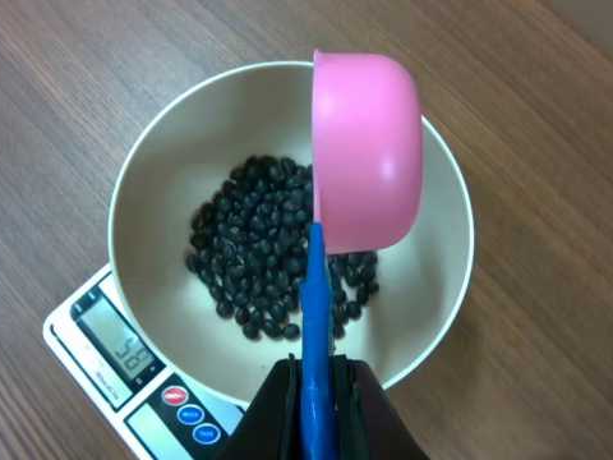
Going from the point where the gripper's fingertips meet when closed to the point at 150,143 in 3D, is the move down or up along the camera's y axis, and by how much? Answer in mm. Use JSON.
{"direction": "up", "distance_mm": 76}

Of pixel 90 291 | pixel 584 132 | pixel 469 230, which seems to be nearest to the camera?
pixel 469 230

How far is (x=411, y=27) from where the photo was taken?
351 millimetres

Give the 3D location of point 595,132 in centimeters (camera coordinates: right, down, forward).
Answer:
(24.1, -8.1, 33.1)

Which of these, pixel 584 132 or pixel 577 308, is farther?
pixel 584 132

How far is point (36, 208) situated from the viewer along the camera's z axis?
293mm

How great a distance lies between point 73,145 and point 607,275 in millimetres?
407

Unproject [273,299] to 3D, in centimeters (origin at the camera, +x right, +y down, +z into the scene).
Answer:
(-1.8, 4.0, 23.8)

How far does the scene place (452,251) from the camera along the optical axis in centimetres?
20.5

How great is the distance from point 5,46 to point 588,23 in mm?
482

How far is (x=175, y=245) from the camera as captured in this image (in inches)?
9.25

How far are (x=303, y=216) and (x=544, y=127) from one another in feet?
0.750

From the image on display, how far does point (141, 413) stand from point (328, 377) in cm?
21.0

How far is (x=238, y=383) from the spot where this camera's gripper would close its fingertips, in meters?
0.107

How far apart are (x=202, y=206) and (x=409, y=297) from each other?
0.133 metres

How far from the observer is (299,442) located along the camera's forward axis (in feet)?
0.236

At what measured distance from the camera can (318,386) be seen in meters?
0.076

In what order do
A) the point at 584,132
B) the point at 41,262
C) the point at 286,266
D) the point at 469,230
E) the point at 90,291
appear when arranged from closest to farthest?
the point at 469,230, the point at 286,266, the point at 90,291, the point at 41,262, the point at 584,132

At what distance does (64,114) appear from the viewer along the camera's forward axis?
314 mm

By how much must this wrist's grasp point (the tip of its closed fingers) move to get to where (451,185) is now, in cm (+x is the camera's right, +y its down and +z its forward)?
(6.9, -5.7, 10.9)

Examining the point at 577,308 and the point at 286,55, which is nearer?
the point at 577,308

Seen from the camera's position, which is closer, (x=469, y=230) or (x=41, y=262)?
(x=469, y=230)

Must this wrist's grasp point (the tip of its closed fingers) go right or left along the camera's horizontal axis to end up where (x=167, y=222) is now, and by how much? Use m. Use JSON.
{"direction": "left", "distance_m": 0.079}

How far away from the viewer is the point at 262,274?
24.1 centimetres

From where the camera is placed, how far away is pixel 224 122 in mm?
231

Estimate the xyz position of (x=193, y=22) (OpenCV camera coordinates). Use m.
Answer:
(-0.092, -0.170, 0.341)

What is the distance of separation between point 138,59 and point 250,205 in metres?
0.175
